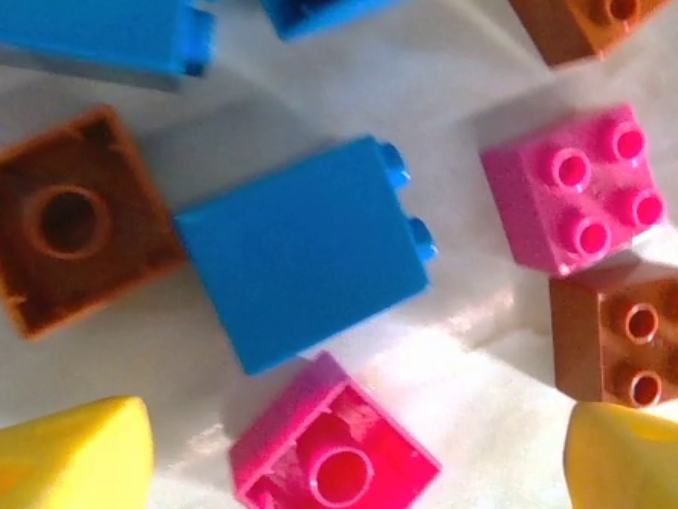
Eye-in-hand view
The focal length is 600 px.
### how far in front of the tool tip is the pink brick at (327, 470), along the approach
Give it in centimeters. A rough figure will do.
2

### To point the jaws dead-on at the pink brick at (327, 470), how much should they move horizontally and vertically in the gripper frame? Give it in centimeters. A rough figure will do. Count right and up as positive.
[-1, -3]

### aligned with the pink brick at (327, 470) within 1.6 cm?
no

